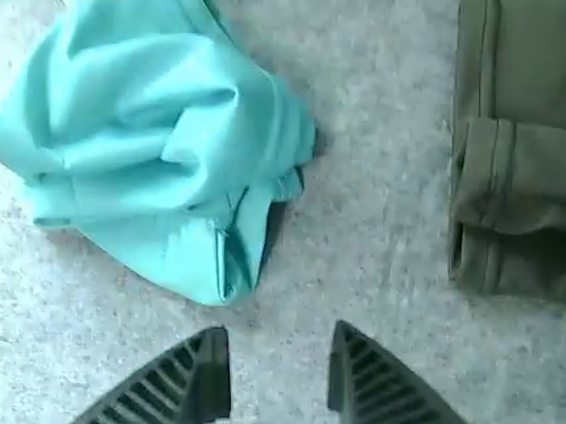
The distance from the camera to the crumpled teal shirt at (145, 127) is 29.9 cm.
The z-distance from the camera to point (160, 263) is 30.9 cm.
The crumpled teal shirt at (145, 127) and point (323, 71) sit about 10.1 cm from each other.
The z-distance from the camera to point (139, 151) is 29.2 cm.
